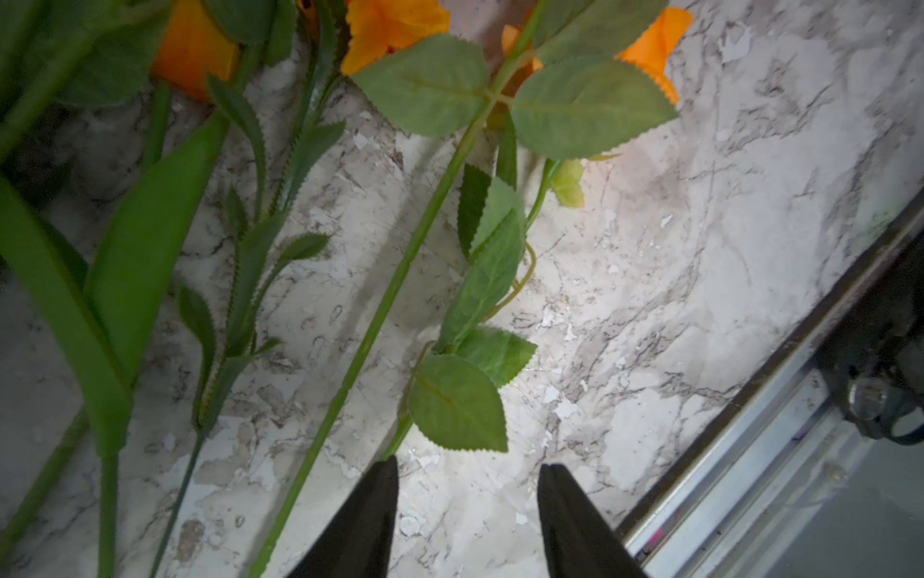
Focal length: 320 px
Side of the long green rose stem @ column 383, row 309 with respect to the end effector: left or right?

left

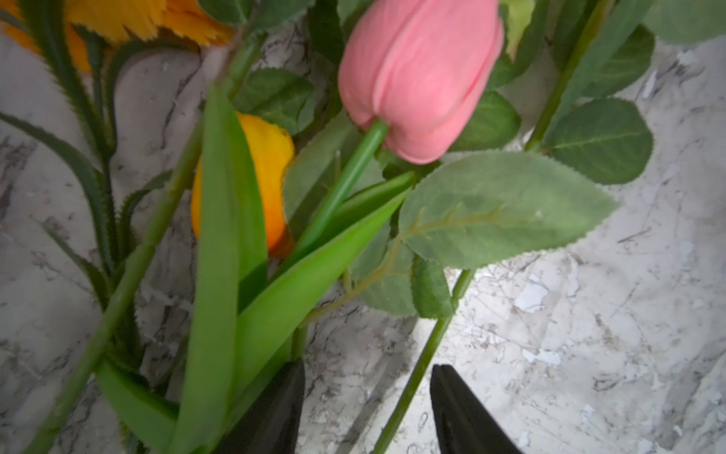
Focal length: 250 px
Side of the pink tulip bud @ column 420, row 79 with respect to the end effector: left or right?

right

